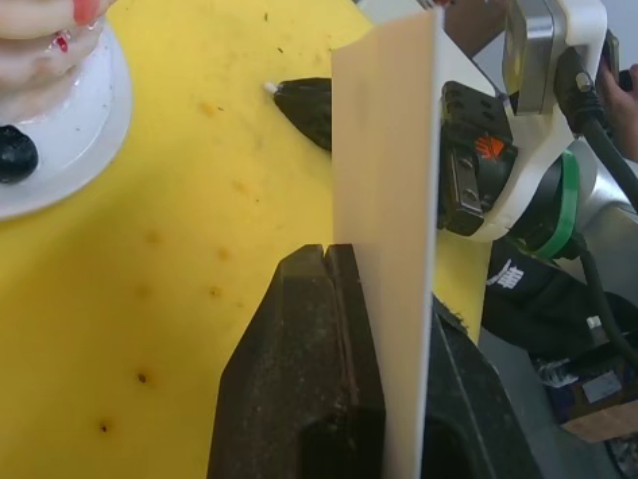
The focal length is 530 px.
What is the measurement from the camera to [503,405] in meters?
0.06

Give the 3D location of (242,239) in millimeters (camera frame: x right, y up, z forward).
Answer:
(-24, 0, 164)

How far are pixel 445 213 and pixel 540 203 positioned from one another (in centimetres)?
5.2

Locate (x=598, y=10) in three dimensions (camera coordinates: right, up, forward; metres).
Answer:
(0.094, 0.077, 0.180)

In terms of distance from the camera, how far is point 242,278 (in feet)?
0.51

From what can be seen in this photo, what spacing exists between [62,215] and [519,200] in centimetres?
17.6

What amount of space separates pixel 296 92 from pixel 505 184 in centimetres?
9.5

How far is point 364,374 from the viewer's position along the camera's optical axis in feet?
0.20

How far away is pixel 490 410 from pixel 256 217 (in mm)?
122

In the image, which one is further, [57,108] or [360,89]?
[57,108]

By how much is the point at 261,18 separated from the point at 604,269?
0.649 ft

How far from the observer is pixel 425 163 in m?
0.06

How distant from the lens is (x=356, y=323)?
0.222ft

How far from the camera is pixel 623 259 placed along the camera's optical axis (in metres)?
0.24

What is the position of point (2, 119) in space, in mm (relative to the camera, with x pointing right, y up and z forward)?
(-69, 26, 111)

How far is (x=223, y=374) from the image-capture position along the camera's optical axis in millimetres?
68

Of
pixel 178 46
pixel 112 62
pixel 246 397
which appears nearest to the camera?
pixel 246 397

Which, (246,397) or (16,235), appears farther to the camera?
(16,235)

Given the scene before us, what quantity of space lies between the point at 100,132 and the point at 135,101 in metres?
0.03

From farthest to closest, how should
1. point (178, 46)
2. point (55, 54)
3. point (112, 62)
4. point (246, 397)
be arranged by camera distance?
point (178, 46), point (112, 62), point (55, 54), point (246, 397)

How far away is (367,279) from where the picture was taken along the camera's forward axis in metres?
0.07

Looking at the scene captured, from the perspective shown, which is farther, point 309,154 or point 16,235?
point 309,154

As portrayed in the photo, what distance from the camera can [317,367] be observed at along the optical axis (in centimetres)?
6.2
